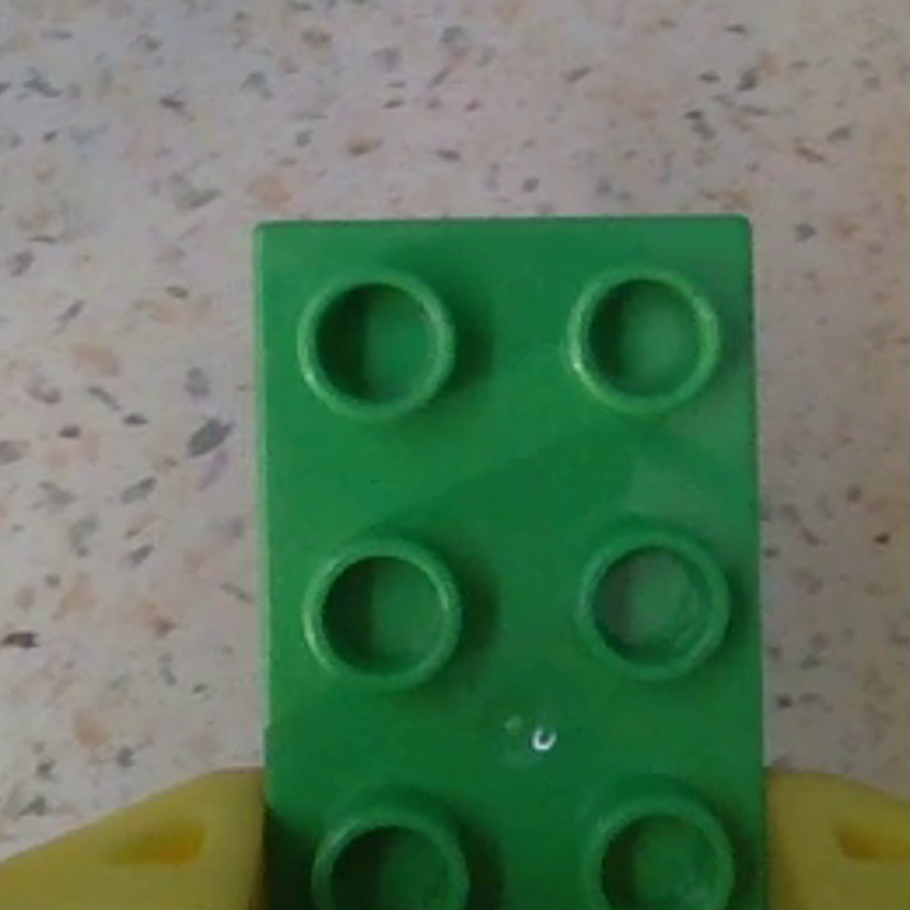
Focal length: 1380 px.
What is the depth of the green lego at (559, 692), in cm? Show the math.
Physical size: about 3.0 cm
Edge pixels: (271, 697), (758, 690)
Apparent size = sqrt((758 - 271)^2 + (697 - 690)^2) = 487 px
Distance = focal length * physical size / apparent size = 1380 * 3.0 / 487 = 8.5 cm
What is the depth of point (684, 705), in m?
0.084
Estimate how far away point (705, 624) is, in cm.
8.2
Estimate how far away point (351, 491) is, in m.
0.084
